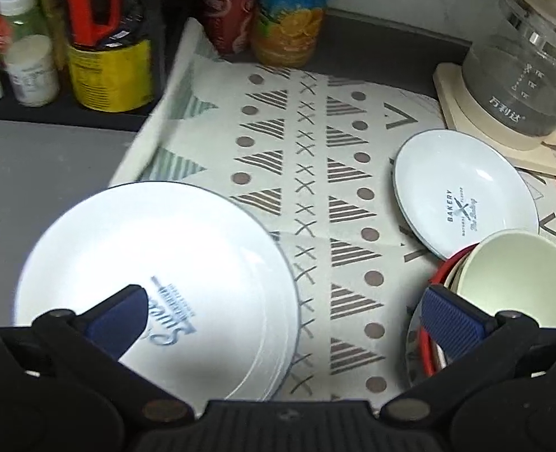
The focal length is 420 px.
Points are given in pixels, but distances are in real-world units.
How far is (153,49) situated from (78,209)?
0.462ft

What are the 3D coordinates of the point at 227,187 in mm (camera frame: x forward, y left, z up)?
(371, 46, 34)

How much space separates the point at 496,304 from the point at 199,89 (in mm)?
355

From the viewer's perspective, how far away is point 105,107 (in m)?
0.361

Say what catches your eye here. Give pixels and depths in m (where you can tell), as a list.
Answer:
- patterned mat [308,162]: 0.400 m
- glass kettle [537,78]
- smaller white deep plate [465,190]: 0.408 m
- red-rimmed bowl [439,271]
- large white plate [179,263]: 0.316 m
- pale green bowl [526,280]: 0.283 m

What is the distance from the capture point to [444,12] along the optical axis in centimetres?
47.2

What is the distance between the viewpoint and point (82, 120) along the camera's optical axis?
377 millimetres

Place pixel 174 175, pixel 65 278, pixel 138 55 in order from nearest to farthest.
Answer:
pixel 65 278 < pixel 138 55 < pixel 174 175

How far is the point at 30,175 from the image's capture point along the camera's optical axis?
1.146 feet

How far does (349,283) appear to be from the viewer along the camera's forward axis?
1.114 ft

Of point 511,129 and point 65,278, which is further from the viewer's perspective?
point 511,129

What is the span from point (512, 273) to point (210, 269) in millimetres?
233

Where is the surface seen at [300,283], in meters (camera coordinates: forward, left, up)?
(0.333, -0.018, -0.046)

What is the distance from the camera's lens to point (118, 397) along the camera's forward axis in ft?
0.216

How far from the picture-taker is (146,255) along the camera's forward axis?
0.313 meters

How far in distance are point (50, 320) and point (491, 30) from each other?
46.8cm

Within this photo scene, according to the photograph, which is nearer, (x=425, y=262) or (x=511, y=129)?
(x=425, y=262)

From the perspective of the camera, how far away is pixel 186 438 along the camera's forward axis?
0.055 m
